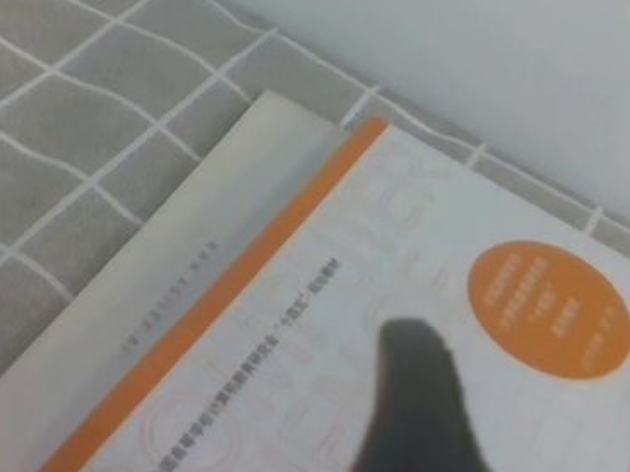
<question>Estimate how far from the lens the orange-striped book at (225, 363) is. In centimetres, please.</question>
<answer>27.0</answer>
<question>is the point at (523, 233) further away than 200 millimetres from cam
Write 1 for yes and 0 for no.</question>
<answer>1</answer>
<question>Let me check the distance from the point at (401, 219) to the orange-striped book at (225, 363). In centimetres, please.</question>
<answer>8.0</answer>
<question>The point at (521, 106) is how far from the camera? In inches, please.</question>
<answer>15.2</answer>
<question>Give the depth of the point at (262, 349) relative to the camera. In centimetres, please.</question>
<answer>27.5</answer>
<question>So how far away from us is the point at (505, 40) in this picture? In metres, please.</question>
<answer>0.372</answer>
